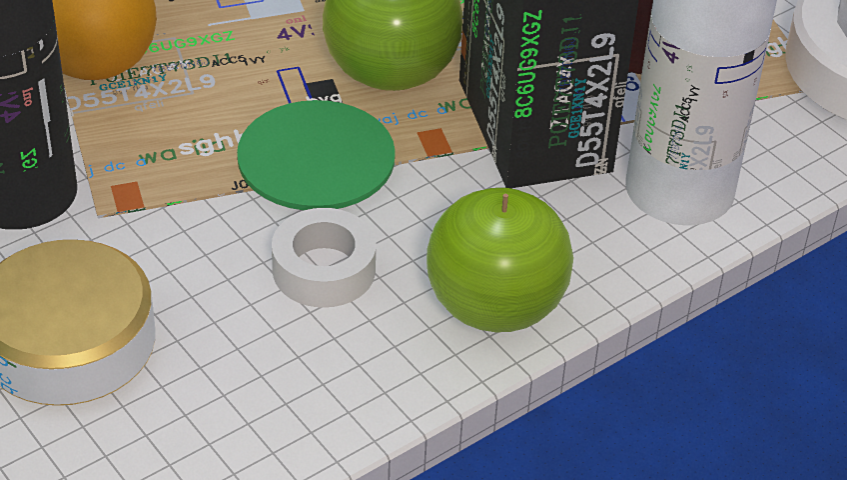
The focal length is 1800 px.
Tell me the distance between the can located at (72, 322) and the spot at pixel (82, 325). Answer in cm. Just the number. 0.5
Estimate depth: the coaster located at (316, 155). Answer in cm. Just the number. 98.4
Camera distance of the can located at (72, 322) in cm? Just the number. 85.1
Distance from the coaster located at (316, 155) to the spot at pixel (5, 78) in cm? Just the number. 18.5
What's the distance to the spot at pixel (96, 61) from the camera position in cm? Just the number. 99.4
